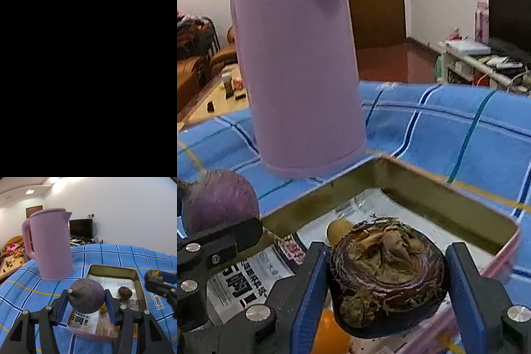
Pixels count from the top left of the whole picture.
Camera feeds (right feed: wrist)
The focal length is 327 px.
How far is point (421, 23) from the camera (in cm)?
369.4
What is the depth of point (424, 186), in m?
0.273
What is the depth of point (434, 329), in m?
0.156
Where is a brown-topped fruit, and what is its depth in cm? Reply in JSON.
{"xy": [387, 279], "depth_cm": 10.1}
